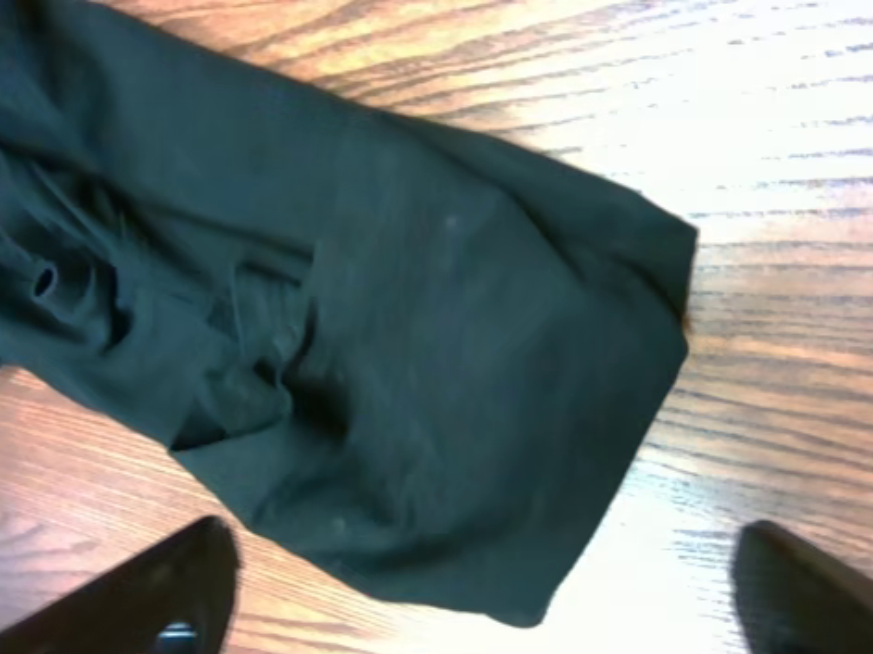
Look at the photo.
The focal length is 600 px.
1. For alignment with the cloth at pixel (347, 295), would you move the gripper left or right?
Left.
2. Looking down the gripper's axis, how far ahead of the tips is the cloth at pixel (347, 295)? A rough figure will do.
0.16 m.
